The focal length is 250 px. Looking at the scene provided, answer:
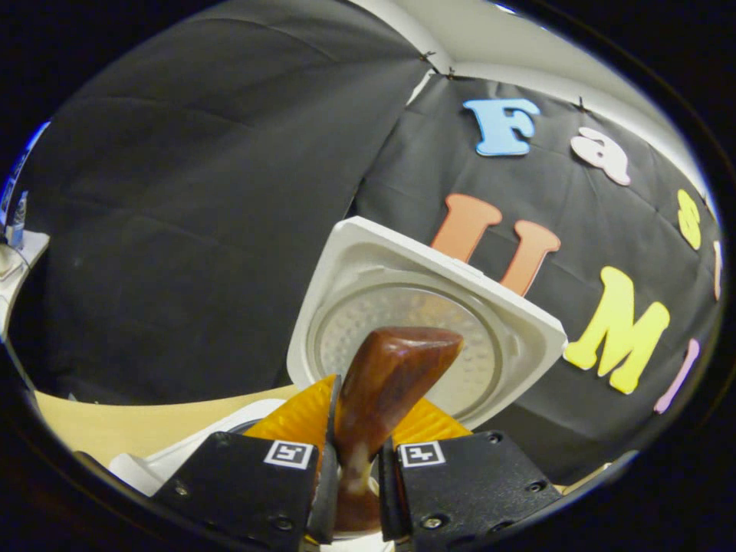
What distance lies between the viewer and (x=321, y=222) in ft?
2.15

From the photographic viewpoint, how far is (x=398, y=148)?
25.57 inches

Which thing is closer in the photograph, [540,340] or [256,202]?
[540,340]

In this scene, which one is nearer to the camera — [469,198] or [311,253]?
[469,198]

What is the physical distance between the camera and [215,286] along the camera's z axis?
671mm

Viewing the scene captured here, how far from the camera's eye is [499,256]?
53.6cm

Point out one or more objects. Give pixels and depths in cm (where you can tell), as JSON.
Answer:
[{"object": "cooker", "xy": [169, 468]}, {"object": "table", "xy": [146, 422]}, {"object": "wooden spoon", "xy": [383, 391]}, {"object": "raised lid", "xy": [435, 306], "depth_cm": 21.1}]

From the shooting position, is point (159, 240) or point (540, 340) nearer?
point (540, 340)

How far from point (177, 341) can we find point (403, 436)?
820mm

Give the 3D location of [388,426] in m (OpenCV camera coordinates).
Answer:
(0.008, 0.060, 0.072)

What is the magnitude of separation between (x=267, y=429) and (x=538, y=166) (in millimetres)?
800

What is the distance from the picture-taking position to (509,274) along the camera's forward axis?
51.9cm

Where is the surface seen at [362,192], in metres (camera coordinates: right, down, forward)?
(-0.015, -0.273, 0.681)

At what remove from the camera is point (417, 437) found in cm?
8.0

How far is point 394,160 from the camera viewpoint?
2.132 feet

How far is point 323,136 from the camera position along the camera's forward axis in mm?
623

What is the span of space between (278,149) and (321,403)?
30.81 inches

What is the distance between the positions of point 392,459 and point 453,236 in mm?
583
